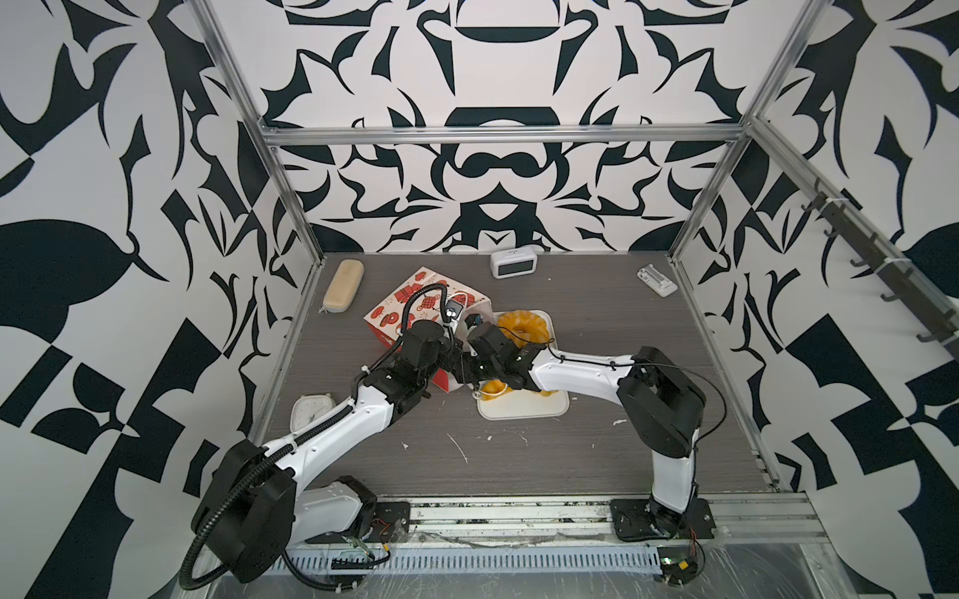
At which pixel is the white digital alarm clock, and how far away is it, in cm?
(523, 262), 112.8 cm
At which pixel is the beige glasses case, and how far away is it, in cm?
(345, 283), 110.8 cm
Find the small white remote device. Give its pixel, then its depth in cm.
(660, 283), 113.5 cm
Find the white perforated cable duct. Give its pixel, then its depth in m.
(413, 558), 0.715 m
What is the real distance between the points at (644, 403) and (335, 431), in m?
0.403
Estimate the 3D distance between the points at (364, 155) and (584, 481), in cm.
96.3
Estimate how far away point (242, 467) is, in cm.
41.9
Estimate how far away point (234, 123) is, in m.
0.889
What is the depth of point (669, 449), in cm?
50.9
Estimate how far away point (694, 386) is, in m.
0.528
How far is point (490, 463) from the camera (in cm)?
82.8
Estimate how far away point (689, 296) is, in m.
1.187
